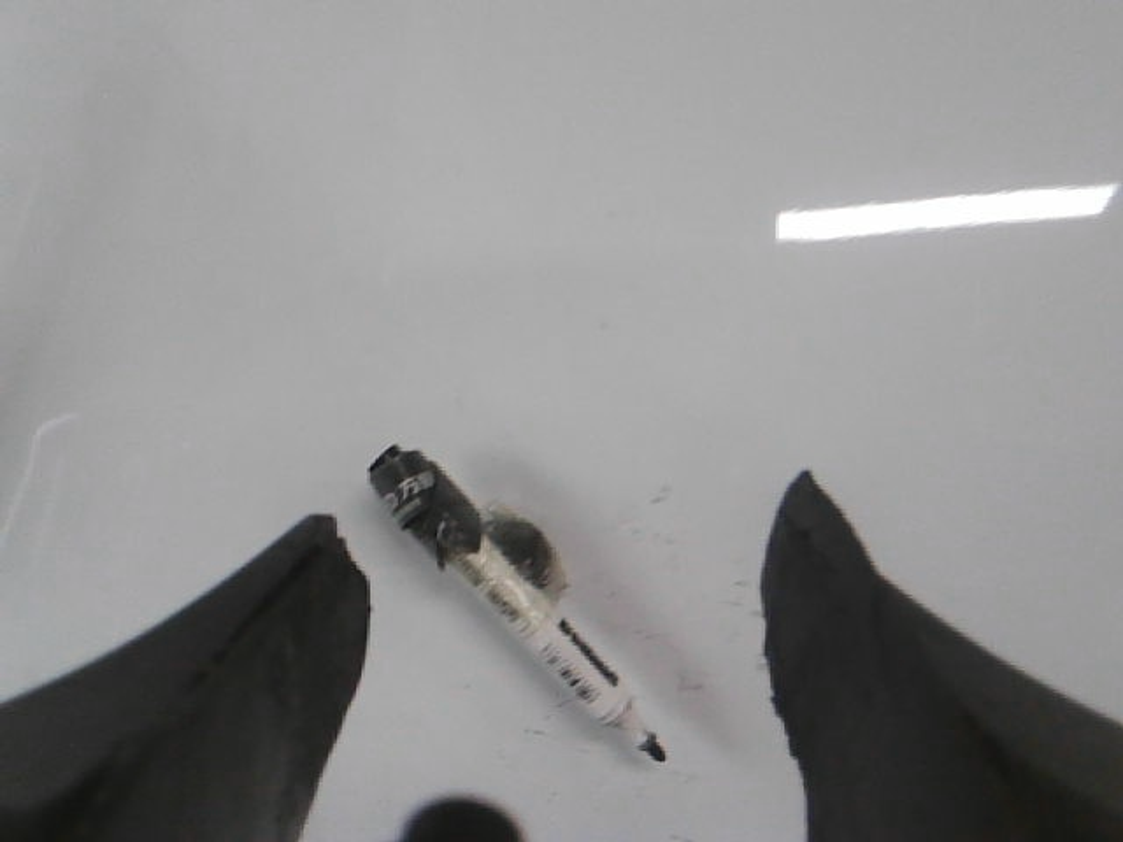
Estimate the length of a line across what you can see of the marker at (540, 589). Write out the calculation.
Real size ≈ 2.5 cm
Opposite edges: (506, 624), (560, 569)
Apparent size = √((560 − 506)² + (624 − 569)²) = 77 px
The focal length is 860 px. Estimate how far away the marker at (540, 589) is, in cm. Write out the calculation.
Depth = focal length × real size ÷ apparent size = 860 × 2.5 ÷ 77 = 27.9 cm
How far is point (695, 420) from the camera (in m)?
0.29
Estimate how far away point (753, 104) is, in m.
0.27
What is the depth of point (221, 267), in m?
0.30
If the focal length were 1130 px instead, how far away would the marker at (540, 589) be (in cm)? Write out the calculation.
Depth = focal length × real size ÷ apparent size = 1130 × 2.5 ÷ 77 = 36.7 cm
